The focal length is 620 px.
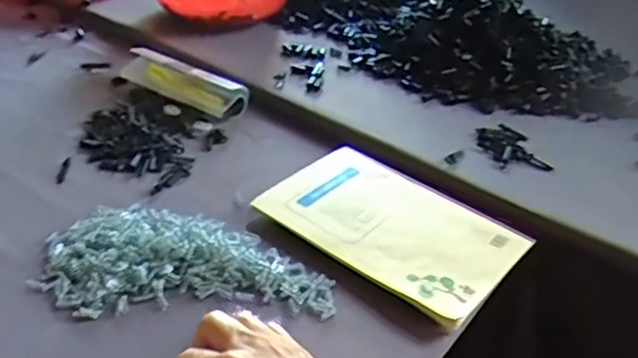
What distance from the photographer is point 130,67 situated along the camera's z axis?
29.68 inches

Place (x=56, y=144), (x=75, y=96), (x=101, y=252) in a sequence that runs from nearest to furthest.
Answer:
(x=101, y=252) → (x=56, y=144) → (x=75, y=96)

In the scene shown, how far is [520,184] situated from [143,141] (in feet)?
1.248

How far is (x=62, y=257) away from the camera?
1.587 feet

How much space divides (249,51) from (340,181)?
1.050 feet

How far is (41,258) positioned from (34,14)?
567mm

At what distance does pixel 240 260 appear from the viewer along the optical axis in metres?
0.488

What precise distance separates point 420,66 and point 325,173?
0.256 m

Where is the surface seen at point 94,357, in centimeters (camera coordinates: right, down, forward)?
(-14.7, 11.7, 41.0)

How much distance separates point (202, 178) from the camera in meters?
0.599

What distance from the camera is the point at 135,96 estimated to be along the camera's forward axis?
2.315ft

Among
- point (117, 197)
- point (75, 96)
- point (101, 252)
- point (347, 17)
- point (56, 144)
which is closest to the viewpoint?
point (101, 252)

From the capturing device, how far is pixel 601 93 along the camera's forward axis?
0.791 m

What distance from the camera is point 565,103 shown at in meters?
0.743

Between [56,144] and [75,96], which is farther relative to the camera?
[75,96]

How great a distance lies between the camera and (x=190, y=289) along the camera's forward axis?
47.4cm

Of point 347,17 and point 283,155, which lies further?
point 347,17

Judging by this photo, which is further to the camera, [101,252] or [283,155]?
[283,155]

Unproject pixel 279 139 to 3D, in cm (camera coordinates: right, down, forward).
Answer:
(-4.3, -4.3, 68.4)

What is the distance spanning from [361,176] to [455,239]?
0.374 ft

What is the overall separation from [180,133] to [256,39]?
0.257m

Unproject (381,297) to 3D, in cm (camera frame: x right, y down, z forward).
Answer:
(4.8, 9.2, 48.1)

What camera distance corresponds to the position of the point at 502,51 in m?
0.801
